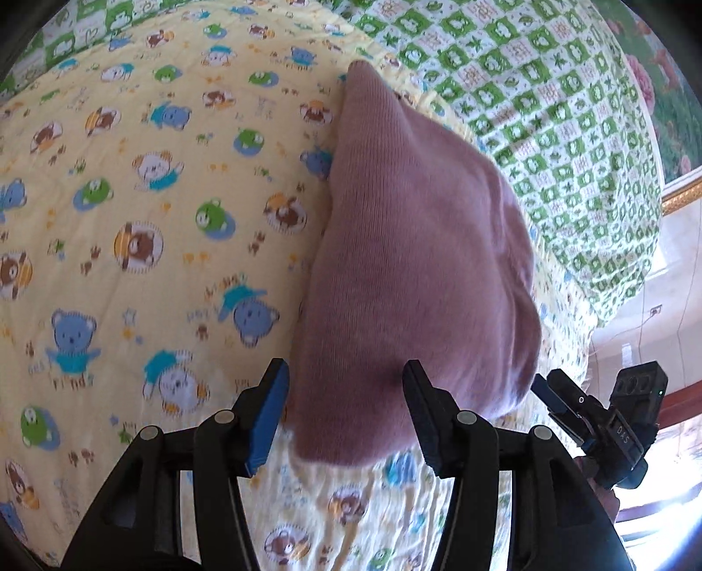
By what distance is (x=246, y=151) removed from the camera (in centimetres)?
16.7

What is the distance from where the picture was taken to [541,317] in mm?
401

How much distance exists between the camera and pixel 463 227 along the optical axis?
16.0 centimetres

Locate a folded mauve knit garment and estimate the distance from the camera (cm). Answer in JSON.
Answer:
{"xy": [408, 280], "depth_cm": 13.4}

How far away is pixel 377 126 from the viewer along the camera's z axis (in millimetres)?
146

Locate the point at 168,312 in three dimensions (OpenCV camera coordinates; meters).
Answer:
(-0.093, 0.010, 0.118)

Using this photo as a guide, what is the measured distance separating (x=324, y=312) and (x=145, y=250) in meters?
0.105

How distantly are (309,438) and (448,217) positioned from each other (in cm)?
14.7

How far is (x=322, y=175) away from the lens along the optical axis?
19.8 cm

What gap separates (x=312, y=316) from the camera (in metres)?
0.134

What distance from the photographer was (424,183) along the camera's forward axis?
146 mm

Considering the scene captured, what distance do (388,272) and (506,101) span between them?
1.295 ft

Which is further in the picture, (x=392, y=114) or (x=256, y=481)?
(x=392, y=114)

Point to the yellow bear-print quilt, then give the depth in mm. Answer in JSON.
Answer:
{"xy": [132, 219], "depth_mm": 114}

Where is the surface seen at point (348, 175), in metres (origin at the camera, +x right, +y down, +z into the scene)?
(0.001, -0.066, 0.143)

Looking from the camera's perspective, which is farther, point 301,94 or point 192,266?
point 301,94

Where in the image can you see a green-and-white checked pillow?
(548, 115)

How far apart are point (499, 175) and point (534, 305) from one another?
0.139 m

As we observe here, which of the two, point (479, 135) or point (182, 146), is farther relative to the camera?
point (479, 135)

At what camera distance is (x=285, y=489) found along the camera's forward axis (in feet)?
0.398
